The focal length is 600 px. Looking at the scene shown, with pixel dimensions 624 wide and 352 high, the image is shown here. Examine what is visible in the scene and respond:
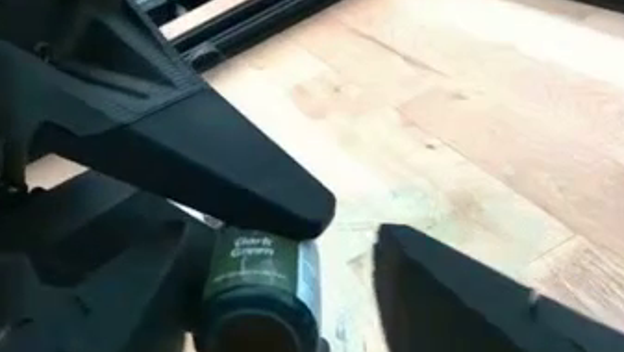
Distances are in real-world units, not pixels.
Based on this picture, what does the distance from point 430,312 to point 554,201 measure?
9.72 inches

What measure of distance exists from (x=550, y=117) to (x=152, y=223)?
294 mm

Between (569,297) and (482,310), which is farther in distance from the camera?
(569,297)

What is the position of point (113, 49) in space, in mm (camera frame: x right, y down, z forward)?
(-39, -25, 114)

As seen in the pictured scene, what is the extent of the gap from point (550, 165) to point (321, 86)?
7.54 inches

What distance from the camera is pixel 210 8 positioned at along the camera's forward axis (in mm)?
675

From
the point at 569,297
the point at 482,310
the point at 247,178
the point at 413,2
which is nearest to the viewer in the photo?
the point at 482,310

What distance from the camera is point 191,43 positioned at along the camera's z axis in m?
0.589

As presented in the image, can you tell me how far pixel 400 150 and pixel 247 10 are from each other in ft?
0.972

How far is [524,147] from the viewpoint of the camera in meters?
0.350

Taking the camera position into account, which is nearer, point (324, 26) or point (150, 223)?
point (150, 223)

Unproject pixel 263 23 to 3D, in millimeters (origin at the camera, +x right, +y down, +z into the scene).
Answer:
(-47, -146, 569)

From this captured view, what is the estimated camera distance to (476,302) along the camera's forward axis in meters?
0.078

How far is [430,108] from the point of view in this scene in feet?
1.331

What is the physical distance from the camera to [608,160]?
32.4 centimetres

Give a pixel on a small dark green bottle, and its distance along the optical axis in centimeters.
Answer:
(254, 302), 8.2 centimeters

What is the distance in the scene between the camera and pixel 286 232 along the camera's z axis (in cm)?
9.7

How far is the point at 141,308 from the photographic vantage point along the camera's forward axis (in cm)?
7.1
